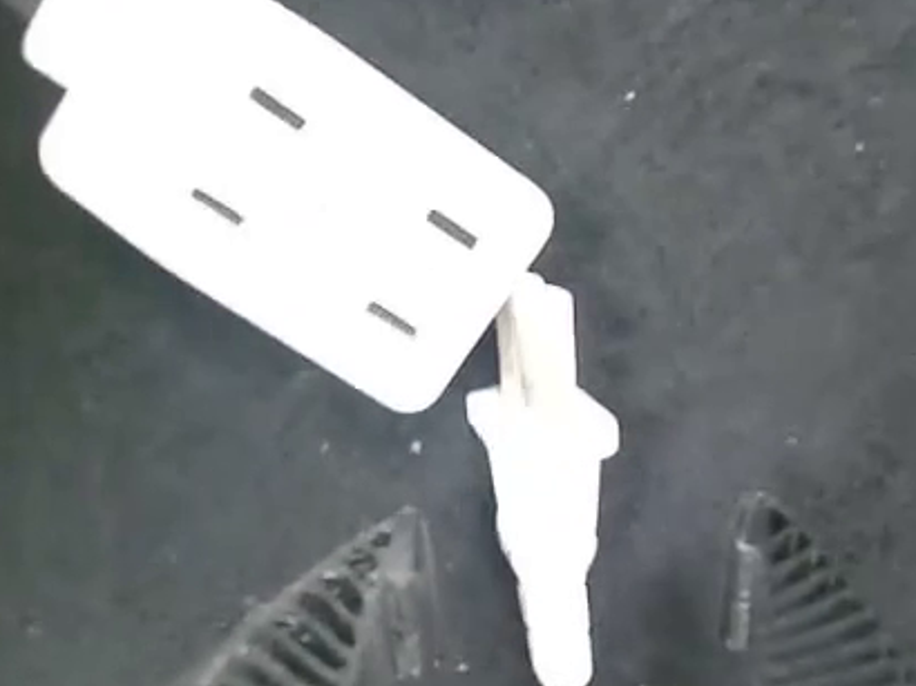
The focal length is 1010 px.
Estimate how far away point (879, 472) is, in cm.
14.1
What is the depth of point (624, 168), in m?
0.127
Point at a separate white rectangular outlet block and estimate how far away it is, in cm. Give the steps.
Location: (217, 128)
Edges: (38, 12), (495, 317)
Apparent span = √((495 - 38)² + (317 - 12)²) = 549 px
True span ≈ 5.4 cm
Distance from the camera = focal length · true span / apparent span = 1010 · 5.4 / 549 = 9.9 cm
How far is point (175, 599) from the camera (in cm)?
13.4
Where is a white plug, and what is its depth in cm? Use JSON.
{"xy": [546, 434], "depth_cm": 12.7}
